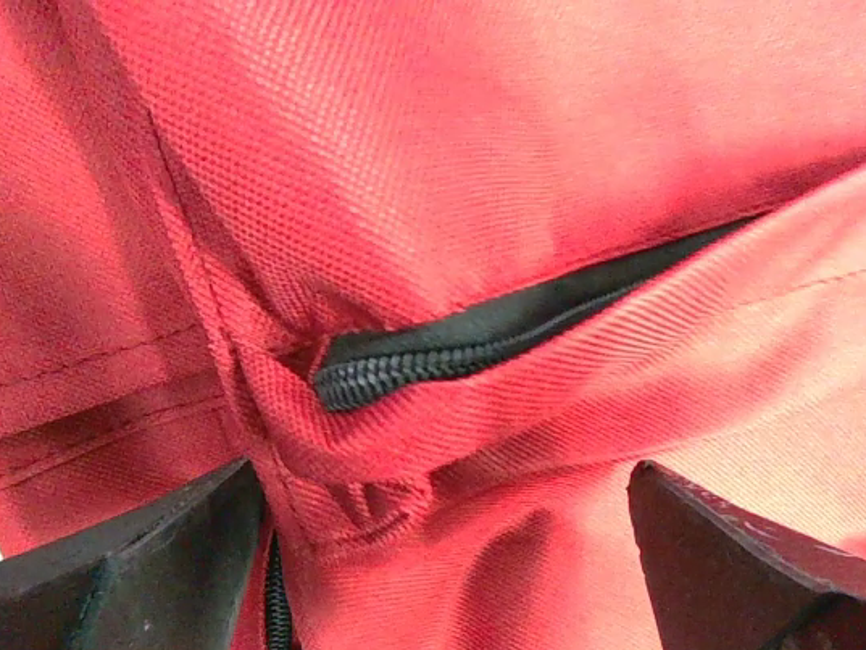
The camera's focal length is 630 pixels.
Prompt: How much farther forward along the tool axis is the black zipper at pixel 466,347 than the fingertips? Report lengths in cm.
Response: 0.5 cm ahead.

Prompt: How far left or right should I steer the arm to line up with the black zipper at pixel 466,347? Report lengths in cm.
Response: About 0.5 cm right.

